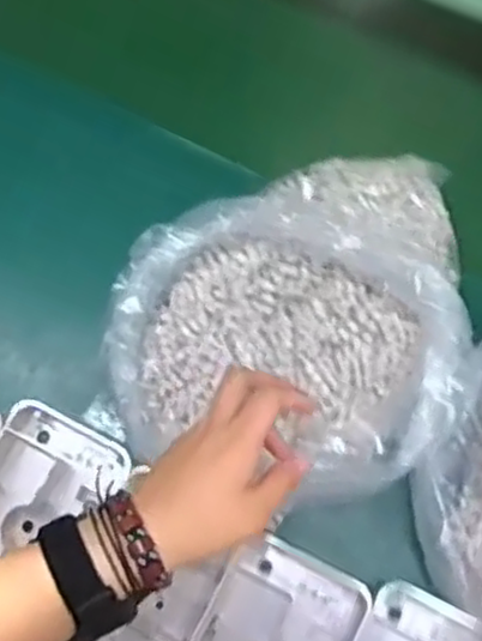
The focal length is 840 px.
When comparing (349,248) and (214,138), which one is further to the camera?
(214,138)

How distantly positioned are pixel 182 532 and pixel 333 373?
223mm

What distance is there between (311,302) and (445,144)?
15.57 inches

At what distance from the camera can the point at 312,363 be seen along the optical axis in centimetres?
62.4

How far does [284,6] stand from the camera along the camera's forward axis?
881 millimetres

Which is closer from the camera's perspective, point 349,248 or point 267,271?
point 349,248

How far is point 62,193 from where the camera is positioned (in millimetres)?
839

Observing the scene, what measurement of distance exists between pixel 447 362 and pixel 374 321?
0.08m

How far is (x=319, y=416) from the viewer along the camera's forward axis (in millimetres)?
618

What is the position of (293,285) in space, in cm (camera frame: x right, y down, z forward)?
(4.1, -2.7, 65.6)

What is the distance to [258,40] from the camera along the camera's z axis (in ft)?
2.92

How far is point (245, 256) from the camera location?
64.7cm

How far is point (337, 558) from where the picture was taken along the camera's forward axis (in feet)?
2.00

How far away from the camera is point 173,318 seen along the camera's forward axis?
642 mm

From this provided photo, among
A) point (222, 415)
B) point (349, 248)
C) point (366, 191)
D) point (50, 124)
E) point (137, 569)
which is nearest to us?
point (137, 569)

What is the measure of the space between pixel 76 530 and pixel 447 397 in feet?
0.87

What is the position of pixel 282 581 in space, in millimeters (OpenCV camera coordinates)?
(30, 191, 605)

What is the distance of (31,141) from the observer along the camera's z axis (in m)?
0.83

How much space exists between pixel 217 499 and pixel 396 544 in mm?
213

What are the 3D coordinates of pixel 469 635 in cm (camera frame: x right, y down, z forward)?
(16.3, 22.5, 59.0)

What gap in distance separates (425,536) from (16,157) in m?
0.53

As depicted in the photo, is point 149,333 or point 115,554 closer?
point 115,554

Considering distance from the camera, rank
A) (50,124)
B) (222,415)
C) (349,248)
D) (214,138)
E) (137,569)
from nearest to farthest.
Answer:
(137,569) → (222,415) → (349,248) → (50,124) → (214,138)
